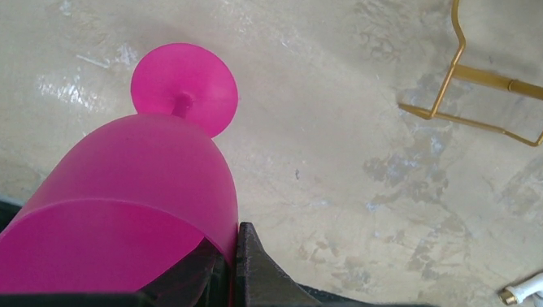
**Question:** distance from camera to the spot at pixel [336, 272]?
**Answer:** Depth: 47.1cm.

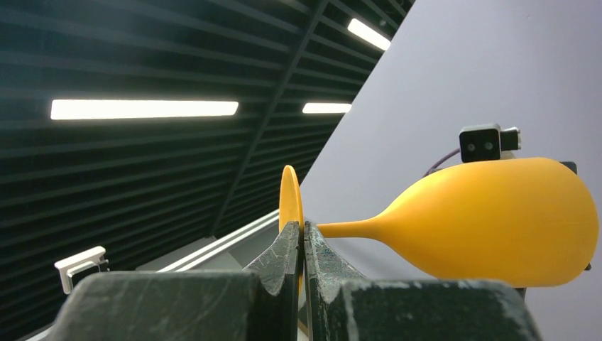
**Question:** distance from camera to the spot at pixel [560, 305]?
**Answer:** Depth: 66.8cm.

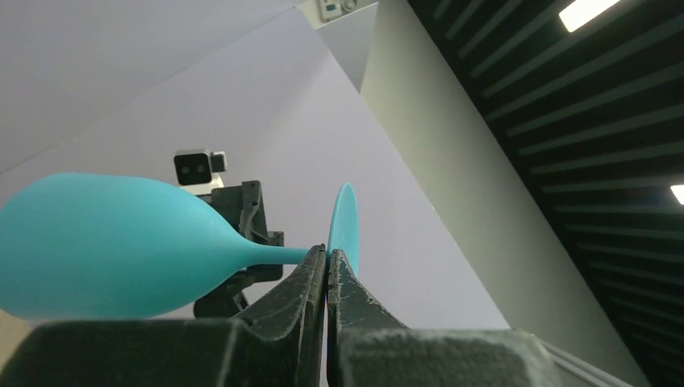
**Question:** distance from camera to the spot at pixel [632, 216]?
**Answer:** Depth: 221.8cm.

